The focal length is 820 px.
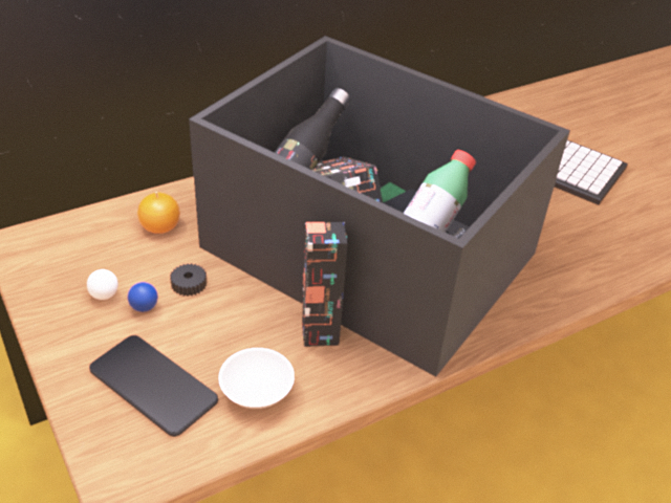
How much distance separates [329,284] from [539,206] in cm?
32.9

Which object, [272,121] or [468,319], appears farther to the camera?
[272,121]

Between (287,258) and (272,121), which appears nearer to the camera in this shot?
(287,258)

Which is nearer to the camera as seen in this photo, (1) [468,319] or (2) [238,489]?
(1) [468,319]

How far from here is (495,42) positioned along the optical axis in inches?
69.91

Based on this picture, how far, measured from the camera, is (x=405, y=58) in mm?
1672

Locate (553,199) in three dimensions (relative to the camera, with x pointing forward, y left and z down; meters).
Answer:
(1.333, -0.354, -0.085)

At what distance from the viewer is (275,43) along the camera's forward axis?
4.894 ft

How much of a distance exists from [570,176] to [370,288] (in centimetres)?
50.8

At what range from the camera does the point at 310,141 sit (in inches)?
45.57

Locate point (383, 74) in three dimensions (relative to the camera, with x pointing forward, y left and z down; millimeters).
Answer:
(1205, -70, -260)

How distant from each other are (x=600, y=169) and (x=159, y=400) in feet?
2.71

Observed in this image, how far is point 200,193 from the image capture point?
112.7 cm

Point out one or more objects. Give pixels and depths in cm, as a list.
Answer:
- bowl (256, 377): 102.1 cm
- box (323, 283): 99.4 cm
- ball (102, 284): 108.7 cm
- gear (188, 280): 112.5 cm

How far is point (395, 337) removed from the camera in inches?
41.20

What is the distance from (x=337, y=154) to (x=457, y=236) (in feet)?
0.86

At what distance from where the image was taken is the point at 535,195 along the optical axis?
107.3 centimetres

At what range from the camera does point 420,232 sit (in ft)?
3.02
